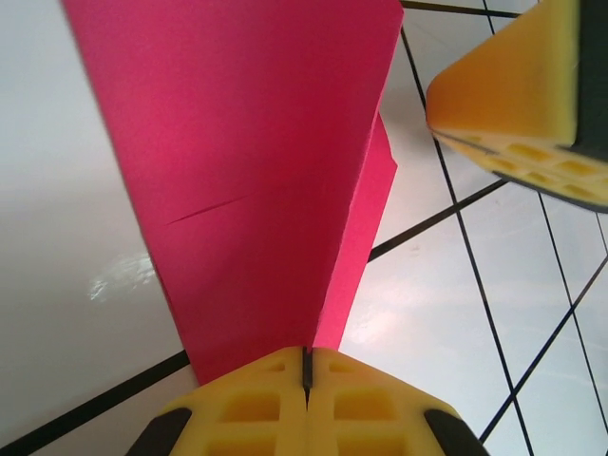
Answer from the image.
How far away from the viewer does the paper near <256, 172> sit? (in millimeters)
around 110 millimeters
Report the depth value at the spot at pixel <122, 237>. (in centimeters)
around 9.1 centimeters
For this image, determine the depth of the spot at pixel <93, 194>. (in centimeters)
around 8.8 centimeters
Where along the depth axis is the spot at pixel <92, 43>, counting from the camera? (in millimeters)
around 92 millimeters
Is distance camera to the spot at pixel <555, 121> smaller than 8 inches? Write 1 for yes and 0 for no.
1
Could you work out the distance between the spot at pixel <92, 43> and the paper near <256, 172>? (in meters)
around 0.052 meters
